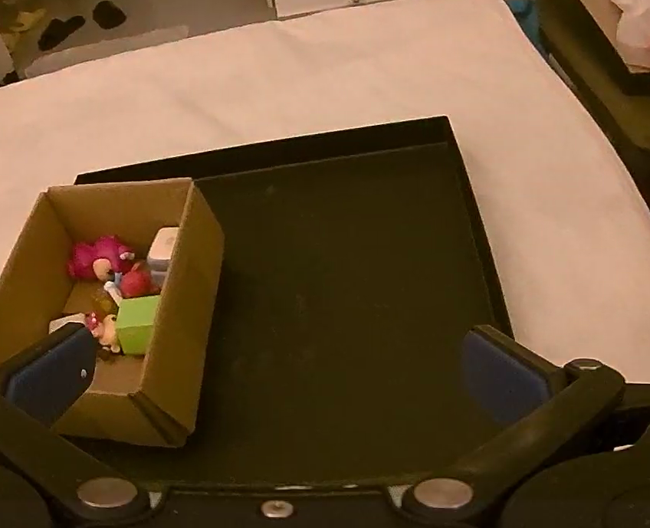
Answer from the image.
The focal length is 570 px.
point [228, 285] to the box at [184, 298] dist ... 97 mm
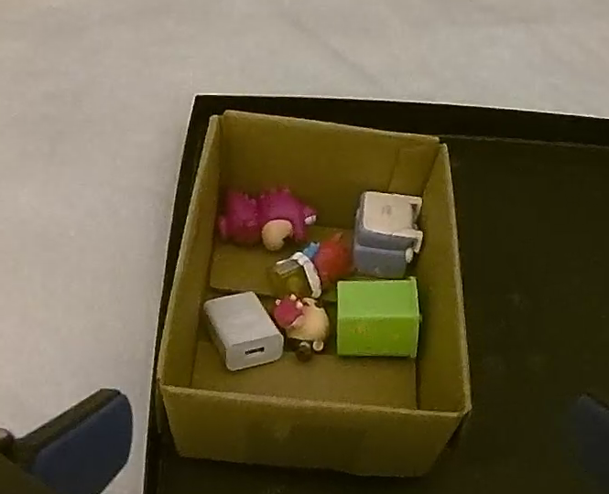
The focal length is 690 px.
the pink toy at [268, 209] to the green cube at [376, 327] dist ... 112 mm
